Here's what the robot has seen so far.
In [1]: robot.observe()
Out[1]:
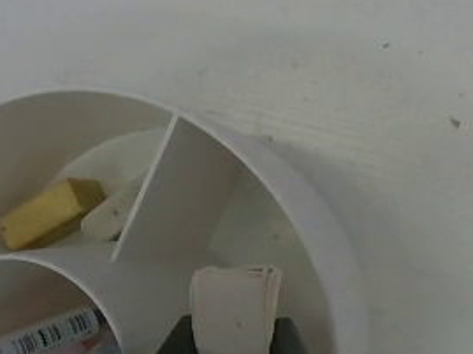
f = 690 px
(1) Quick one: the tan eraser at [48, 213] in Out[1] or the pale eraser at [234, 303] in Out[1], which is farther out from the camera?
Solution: the tan eraser
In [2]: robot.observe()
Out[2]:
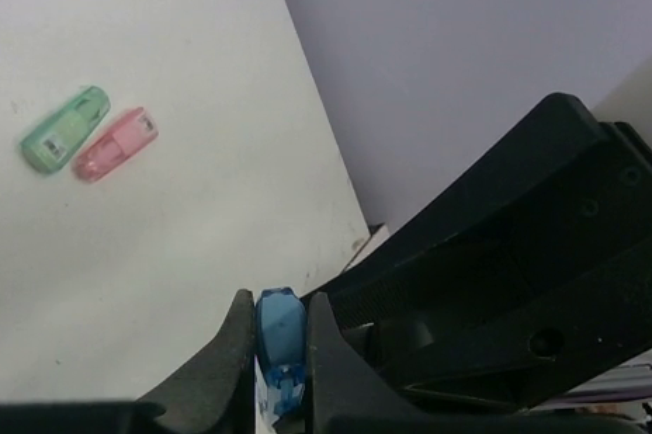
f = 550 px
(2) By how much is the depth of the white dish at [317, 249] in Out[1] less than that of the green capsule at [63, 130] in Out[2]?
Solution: 7.0 inches
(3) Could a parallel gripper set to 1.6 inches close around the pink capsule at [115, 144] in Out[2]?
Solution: yes
